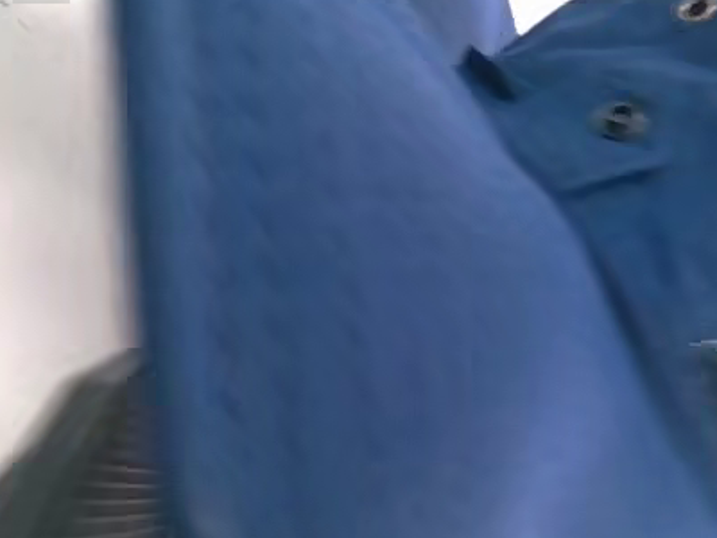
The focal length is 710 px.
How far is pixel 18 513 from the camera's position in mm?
60

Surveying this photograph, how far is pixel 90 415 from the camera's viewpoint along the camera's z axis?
7.1cm

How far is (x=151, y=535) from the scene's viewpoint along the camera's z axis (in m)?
0.07

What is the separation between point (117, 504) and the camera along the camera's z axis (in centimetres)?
6.9

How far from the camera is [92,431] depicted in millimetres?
69

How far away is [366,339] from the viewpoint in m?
0.08

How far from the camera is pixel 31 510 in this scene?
6.1 centimetres

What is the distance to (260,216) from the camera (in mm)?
77
